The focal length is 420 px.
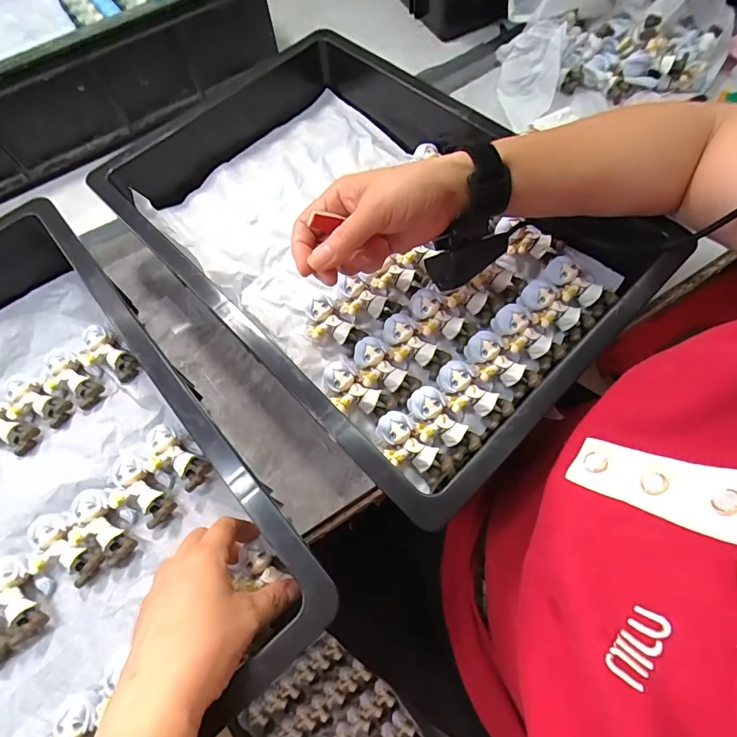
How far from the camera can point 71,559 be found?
0.321 metres

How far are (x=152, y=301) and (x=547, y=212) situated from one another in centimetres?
38.4

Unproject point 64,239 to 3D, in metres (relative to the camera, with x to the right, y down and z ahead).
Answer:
(-0.260, -0.110, 0.362)

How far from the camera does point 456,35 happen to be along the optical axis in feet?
1.601

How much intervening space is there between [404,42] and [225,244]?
1.127ft

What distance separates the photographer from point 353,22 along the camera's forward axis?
544mm

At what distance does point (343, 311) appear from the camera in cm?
38.2

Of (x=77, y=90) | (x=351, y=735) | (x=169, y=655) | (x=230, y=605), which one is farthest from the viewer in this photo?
(x=351, y=735)

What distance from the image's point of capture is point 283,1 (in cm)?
53.0

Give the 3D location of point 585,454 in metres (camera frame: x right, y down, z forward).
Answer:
(0.129, 0.051, 0.252)

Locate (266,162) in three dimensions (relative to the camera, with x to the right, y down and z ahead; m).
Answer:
(-0.111, -0.225, 0.463)

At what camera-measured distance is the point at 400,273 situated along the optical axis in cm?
38.2

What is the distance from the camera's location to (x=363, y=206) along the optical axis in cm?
28.6

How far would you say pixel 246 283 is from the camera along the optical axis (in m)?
0.421

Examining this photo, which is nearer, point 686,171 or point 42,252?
point 686,171

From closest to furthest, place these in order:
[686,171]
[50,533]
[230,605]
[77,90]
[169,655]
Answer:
[169,655] → [230,605] → [686,171] → [50,533] → [77,90]

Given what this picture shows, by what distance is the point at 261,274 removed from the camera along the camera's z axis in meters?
0.420

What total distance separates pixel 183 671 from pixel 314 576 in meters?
0.077

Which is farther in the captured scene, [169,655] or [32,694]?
[32,694]

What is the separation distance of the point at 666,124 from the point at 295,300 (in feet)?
1.015

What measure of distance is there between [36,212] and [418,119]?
37.1 centimetres

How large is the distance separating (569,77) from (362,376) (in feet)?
1.318

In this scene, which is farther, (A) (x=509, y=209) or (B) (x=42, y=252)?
(B) (x=42, y=252)
